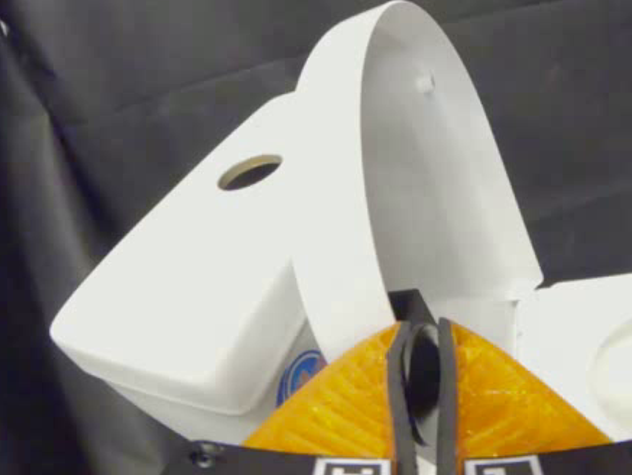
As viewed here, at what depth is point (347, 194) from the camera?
14.0 cm

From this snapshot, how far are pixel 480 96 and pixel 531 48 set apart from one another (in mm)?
103

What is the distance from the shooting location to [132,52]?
0.530 metres

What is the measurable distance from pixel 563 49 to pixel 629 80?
13.4cm

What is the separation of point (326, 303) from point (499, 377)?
2.23 inches

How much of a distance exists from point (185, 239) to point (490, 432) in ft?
0.646

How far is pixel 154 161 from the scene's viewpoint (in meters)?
0.615

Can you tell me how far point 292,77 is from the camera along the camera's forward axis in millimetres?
557

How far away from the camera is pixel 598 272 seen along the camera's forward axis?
0.779 meters

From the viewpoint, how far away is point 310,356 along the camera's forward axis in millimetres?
212

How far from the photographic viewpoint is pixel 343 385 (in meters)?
0.114

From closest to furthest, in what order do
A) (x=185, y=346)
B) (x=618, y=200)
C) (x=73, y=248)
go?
(x=185, y=346) < (x=73, y=248) < (x=618, y=200)

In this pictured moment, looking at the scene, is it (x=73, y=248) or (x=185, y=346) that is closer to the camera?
(x=185, y=346)

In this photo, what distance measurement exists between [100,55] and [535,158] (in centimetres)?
63.1

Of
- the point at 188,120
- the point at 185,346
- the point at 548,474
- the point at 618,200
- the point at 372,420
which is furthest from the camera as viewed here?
the point at 618,200

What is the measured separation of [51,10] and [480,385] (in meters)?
0.656

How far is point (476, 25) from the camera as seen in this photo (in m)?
0.511

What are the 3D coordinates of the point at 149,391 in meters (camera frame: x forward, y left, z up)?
(0.199, 0.079, -0.083)

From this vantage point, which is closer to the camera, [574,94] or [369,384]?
[369,384]

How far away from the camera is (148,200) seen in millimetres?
646

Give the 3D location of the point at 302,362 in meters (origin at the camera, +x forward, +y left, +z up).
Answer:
(0.207, 0.008, -0.064)

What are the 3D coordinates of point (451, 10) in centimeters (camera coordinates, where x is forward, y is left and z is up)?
(50.1, -15.8, 31.7)

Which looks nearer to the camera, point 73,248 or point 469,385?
point 469,385
